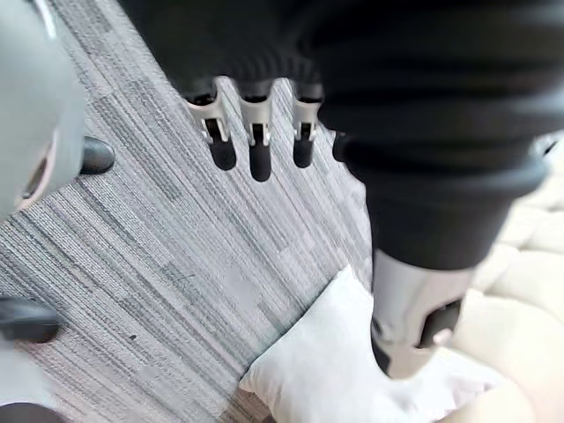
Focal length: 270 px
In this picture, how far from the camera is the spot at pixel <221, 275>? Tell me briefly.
It's about 0.607 m away.
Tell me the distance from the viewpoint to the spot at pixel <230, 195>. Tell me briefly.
It's about 0.602 m away.
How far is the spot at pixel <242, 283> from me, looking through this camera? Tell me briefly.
Its depth is about 0.633 m.
